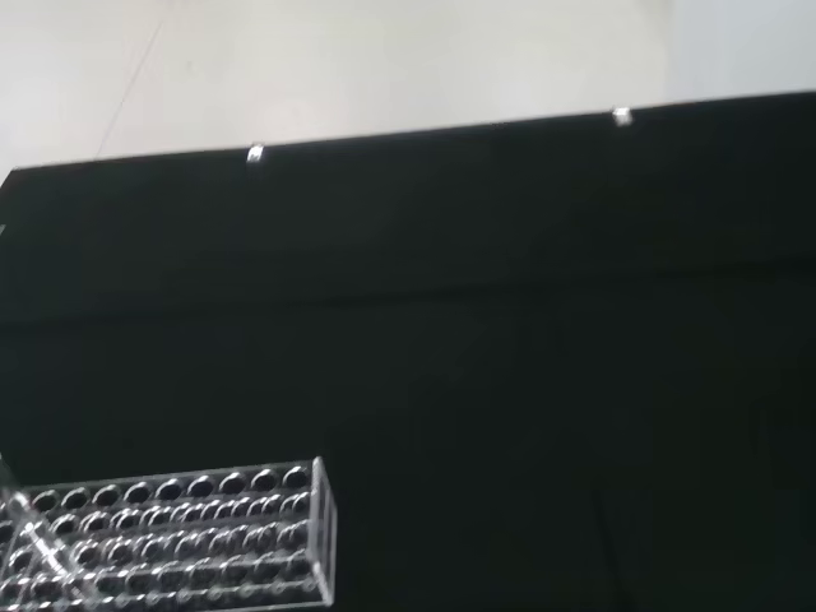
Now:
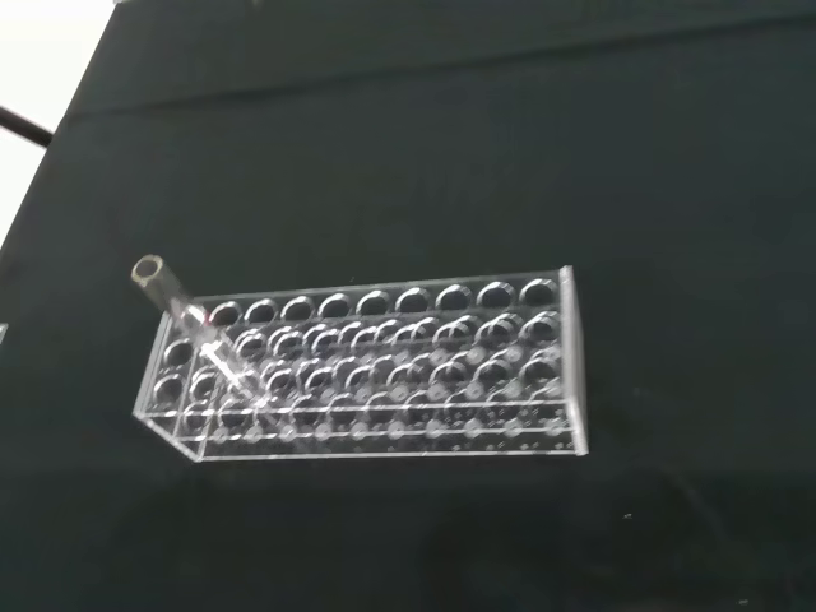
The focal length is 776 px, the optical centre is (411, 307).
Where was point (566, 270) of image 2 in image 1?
[317, 460]
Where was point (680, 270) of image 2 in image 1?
[406, 460]
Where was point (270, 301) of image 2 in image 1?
[85, 489]
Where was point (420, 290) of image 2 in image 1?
[207, 477]
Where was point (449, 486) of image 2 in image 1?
out of view
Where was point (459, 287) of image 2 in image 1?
[238, 474]
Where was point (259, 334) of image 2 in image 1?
[73, 516]
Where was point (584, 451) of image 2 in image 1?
[330, 602]
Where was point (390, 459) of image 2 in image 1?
out of view
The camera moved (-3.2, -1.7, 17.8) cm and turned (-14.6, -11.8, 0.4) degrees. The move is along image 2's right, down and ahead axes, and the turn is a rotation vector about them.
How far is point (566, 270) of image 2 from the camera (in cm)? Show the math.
Match in image 1: (317, 460)
Lens distortion: small
Without the rotation = (317, 460) rotated by (14.6, 11.8, -0.4) degrees = (479, 259)
Disparity in x = 479 - 566 = -87 px
Pixels from centre = 479 - 411 = 68 px
Depth = (focal length · move right - pixels from centre · move ahead) / disparity = (776 · (-3.2) - 68 · 17.8) / (-87) = (-2483.2 - 1210.4) / (-87) = -3693.6 / (-87) = 42.5 cm
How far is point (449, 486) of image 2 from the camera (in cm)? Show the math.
Match in image 1: out of view, so can't triangulate
Estimated depth ≈ 45.1 cm
